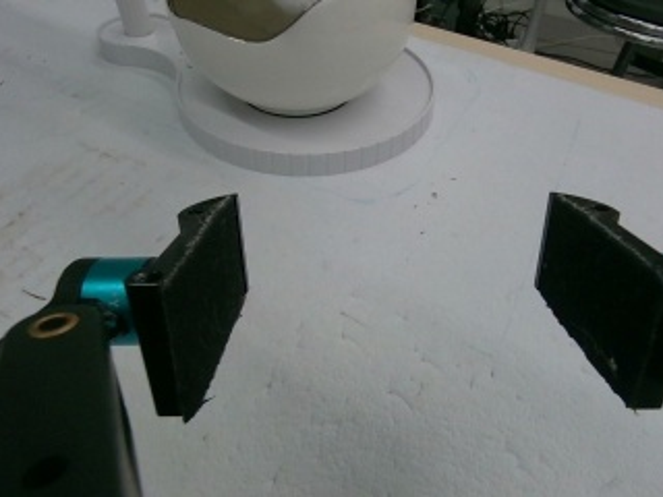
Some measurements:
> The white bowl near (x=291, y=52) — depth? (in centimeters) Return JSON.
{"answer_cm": 21.0}
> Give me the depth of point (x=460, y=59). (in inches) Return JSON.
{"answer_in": 13.6}
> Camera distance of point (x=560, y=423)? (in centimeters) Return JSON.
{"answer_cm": 16.1}
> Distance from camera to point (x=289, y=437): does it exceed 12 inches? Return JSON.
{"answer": false}
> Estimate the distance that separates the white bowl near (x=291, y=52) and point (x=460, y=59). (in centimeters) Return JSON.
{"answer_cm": 19.0}
